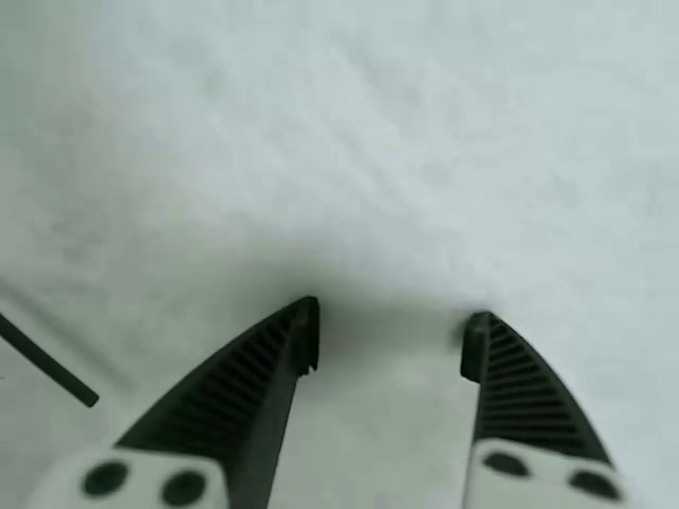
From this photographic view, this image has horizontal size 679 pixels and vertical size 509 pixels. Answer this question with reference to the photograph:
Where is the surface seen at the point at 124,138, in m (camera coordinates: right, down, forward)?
(-0.045, -0.024, 0.105)

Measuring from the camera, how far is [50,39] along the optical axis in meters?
0.096

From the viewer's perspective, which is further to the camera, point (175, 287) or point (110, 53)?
point (175, 287)

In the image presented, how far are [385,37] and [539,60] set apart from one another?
30 millimetres

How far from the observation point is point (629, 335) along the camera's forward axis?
12.2 centimetres

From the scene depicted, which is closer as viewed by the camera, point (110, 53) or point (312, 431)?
point (110, 53)

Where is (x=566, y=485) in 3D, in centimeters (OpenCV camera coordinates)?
(3.4, 3.4, 7.0)

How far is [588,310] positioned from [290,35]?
0.095 m

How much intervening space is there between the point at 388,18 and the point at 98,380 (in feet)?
0.400

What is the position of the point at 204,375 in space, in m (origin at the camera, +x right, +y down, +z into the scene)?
(-0.025, 0.025, 0.094)

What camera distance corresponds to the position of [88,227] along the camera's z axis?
0.377 feet

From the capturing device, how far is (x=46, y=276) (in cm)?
12.2

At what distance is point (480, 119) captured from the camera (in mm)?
100

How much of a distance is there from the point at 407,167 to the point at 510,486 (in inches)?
2.51

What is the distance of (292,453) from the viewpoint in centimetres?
14.9

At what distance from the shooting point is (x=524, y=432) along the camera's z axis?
0.274 feet

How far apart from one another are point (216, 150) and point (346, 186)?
2.9 cm

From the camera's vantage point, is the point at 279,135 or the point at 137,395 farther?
the point at 137,395

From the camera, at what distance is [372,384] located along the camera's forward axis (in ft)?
0.439

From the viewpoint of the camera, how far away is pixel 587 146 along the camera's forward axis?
10.2 cm

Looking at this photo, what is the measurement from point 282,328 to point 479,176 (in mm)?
56
